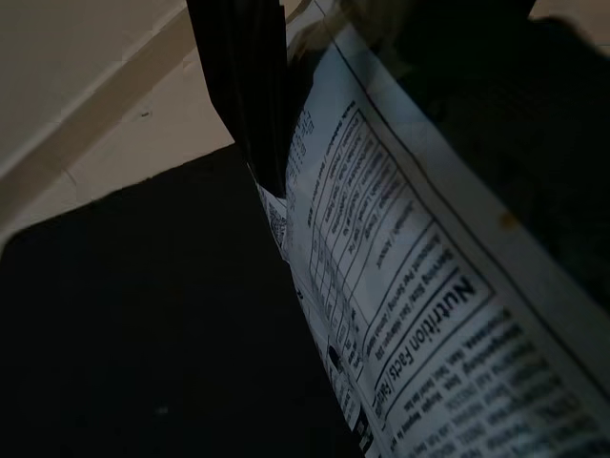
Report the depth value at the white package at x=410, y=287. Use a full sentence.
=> The depth of the white package at x=410, y=287 is 6.9 cm.
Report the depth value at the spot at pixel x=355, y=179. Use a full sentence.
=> The depth of the spot at pixel x=355, y=179 is 7.0 cm.
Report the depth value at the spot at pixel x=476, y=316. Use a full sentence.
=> The depth of the spot at pixel x=476, y=316 is 6.5 cm.
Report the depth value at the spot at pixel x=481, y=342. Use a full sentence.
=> The depth of the spot at pixel x=481, y=342 is 6.4 cm.
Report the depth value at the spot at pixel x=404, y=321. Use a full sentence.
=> The depth of the spot at pixel x=404, y=321 is 6.9 cm.
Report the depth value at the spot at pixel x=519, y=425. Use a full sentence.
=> The depth of the spot at pixel x=519, y=425 is 6.0 cm.
